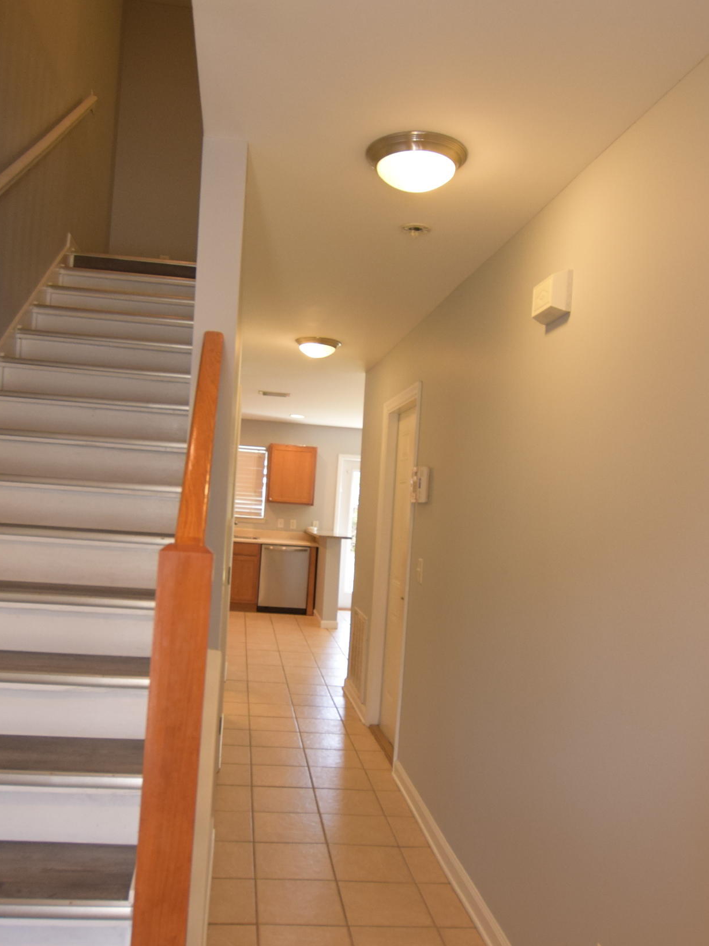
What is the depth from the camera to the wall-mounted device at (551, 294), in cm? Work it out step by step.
Edge pixels: (551, 274), (551, 322)
Physical span across the line of sight ≈ 14.8 cm
Apparent span = 322 − 274 = 48 px
Focal length ≈ 720 px
Depth = focal length × physical span / apparent span = 720 × 14.8 / 48 = 222.0 cm
